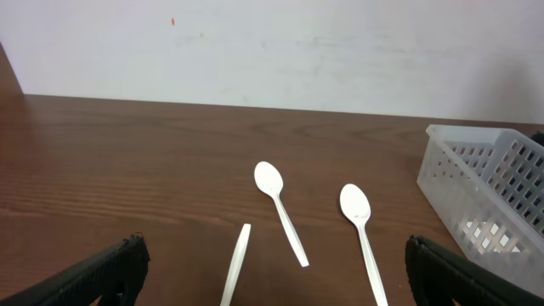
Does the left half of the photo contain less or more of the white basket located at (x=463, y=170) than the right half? less
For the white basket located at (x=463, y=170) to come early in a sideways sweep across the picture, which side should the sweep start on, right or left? right
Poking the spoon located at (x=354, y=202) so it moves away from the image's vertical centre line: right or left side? left
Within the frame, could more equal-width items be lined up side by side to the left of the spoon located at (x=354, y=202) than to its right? yes
